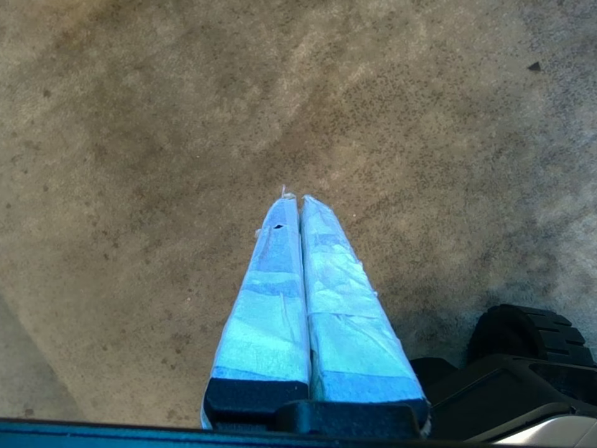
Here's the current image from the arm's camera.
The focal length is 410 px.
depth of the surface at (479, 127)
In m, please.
Approx. 0.502 metres.
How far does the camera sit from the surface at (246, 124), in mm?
Approx. 474 millimetres.
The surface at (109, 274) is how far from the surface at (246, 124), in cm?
Approx. 26.1 centimetres.
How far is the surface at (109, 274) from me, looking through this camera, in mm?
Approx. 500 millimetres.
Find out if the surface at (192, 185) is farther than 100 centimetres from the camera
Nope.
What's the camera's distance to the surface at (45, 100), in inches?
Approx. 17.5 inches.
